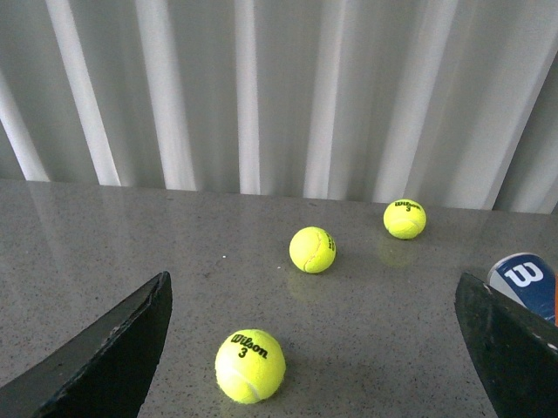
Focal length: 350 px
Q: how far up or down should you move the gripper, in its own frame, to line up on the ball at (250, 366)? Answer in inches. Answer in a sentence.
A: The gripper should go 8.1 inches down.
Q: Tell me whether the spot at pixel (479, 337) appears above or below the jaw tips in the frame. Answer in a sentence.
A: The spot at pixel (479, 337) appears below the jaw tips in the frame.
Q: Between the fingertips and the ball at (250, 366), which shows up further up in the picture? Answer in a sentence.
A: The fingertips are further up in the picture.
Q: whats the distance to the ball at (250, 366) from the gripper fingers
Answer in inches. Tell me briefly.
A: About 9.6 inches from the ball at (250, 366).
